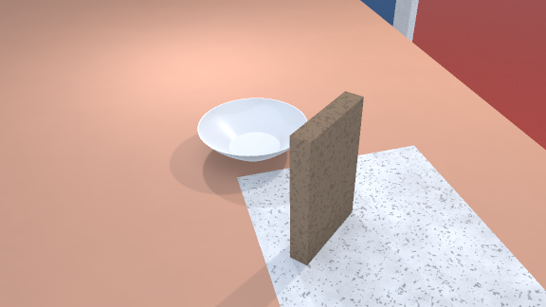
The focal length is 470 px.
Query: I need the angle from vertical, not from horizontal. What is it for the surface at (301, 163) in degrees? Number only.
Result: 0
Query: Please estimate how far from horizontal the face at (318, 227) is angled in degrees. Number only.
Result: 90
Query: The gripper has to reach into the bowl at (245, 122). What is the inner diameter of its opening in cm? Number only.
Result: 16.0
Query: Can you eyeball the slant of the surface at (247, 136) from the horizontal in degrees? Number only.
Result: 2
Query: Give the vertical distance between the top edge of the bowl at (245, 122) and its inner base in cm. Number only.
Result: 3.9
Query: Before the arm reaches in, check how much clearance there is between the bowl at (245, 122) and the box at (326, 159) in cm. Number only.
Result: 9.6
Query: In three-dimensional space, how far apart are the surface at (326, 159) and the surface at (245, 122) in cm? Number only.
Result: 30.6
